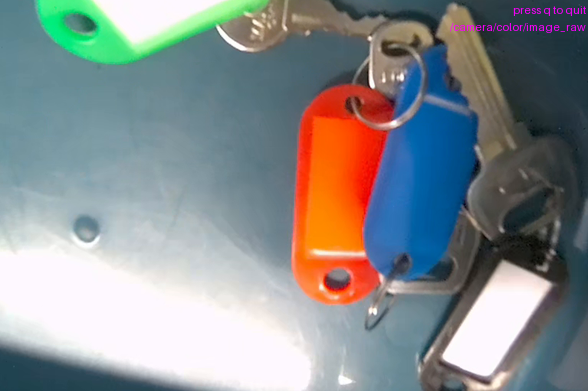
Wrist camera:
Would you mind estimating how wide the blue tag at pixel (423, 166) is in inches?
approx. 0.8 inches
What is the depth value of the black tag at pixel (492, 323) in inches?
approx. 4.8 inches
